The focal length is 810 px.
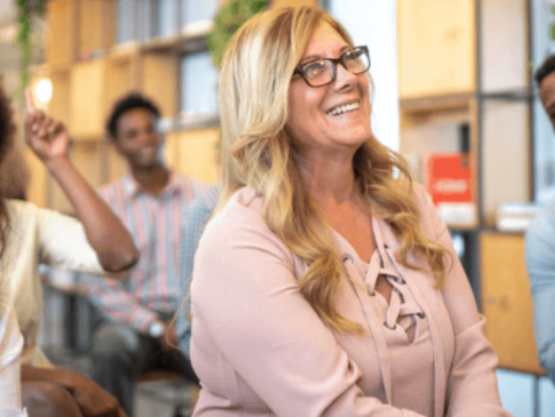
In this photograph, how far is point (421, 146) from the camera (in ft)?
12.7

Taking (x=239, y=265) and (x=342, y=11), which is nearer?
(x=239, y=265)

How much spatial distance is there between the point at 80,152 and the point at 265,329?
583 centimetres

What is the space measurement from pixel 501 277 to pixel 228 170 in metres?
1.93

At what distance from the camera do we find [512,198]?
142 inches

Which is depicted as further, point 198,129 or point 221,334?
point 198,129

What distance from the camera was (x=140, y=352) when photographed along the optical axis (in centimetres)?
365

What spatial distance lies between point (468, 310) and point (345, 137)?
453 millimetres

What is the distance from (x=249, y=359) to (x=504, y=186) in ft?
7.74

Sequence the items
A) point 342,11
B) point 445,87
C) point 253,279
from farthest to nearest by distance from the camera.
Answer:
point 342,11, point 445,87, point 253,279

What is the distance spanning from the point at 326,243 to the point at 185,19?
4.91 metres

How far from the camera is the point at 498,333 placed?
11.0 feet

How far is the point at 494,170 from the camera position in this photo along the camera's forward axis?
351 centimetres

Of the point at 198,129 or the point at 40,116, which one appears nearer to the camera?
the point at 40,116

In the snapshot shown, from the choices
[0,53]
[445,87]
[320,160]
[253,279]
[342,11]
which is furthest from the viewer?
[0,53]

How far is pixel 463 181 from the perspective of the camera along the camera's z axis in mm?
3631

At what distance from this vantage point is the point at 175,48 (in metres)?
5.82

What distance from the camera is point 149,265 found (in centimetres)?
396

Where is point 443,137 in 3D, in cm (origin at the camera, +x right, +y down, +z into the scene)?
(80, -34, 392)

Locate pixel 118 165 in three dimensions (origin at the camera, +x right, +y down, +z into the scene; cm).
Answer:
(-131, -36, 670)

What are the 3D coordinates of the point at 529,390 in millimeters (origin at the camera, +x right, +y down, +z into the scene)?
(1175, 844, 3857)

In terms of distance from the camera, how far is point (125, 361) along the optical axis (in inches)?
143

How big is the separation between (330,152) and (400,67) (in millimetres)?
2152
